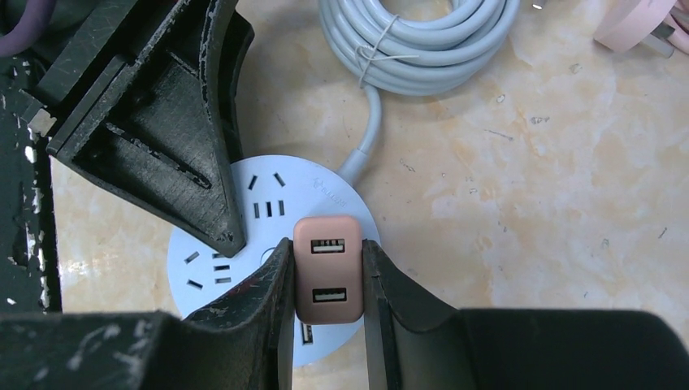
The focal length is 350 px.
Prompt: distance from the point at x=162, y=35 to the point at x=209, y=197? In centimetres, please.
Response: Roughly 6.7 centimetres in a straight line.

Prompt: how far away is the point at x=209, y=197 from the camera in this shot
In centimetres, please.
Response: Its depth is about 15.8 centimetres.

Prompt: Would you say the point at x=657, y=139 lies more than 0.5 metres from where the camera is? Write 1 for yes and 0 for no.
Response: 0

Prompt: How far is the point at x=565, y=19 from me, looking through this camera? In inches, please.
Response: The camera is 8.2 inches from the point at x=565, y=19.

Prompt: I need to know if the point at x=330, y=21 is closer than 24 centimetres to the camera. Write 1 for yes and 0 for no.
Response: 1

